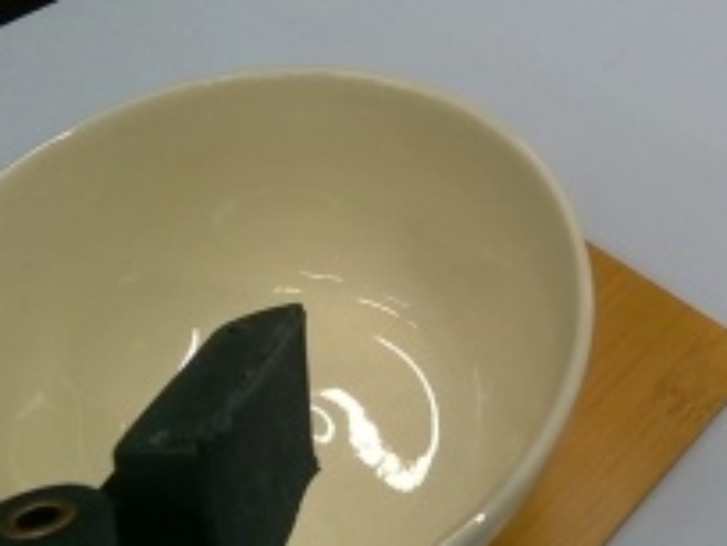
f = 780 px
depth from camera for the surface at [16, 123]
Roughly 31.3 centimeters.
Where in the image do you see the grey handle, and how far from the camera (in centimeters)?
This image doesn't seem to have a grey handle in it.
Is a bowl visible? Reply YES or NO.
YES
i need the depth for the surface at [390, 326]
That's 20.5 centimeters.
